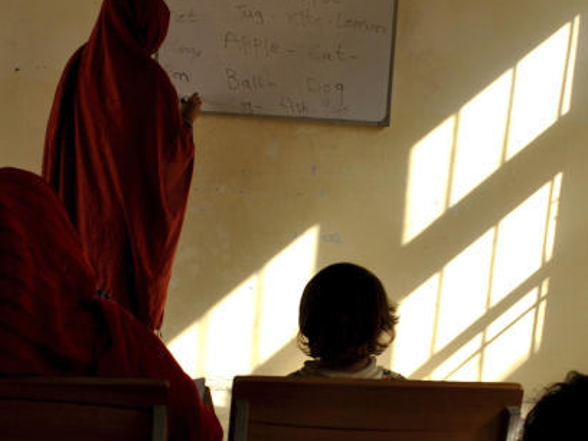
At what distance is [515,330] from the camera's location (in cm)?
444

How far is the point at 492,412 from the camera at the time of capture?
1.80 meters

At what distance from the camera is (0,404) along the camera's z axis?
1552 millimetres

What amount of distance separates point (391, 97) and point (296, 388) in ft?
8.80

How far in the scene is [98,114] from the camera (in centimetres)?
320

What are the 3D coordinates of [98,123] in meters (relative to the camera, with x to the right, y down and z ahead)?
(-0.57, -0.28, 3.20)

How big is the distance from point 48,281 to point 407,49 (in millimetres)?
2771

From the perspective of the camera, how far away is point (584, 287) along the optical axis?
173 inches

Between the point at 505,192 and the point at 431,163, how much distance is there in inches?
13.3

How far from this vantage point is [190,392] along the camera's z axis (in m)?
1.81

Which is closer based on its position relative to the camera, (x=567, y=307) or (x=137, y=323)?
(x=137, y=323)

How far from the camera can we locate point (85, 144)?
10.6 ft

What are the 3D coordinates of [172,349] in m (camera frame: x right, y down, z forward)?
(-0.50, 0.54, 4.38)

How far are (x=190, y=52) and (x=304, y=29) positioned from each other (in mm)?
451

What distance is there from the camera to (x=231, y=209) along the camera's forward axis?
14.2ft

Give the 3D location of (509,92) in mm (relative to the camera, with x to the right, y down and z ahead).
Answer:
(895, -533, 4288)

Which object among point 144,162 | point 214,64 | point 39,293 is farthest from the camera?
point 214,64

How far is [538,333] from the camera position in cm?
445

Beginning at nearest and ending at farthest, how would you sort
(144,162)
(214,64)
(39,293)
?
(39,293), (144,162), (214,64)

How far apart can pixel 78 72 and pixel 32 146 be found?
1070 millimetres

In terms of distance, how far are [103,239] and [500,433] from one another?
5.69 ft

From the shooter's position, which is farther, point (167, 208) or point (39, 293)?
point (167, 208)

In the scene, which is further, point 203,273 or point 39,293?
point 203,273
